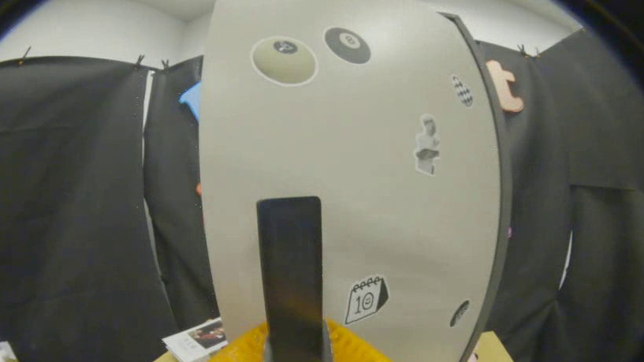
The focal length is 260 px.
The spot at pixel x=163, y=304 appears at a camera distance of 0.89 m.
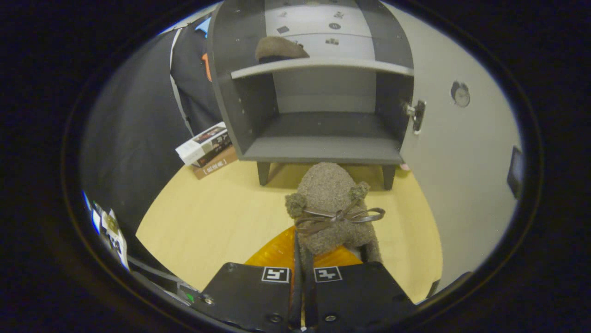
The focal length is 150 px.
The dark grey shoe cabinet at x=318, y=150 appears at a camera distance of 0.29 m.
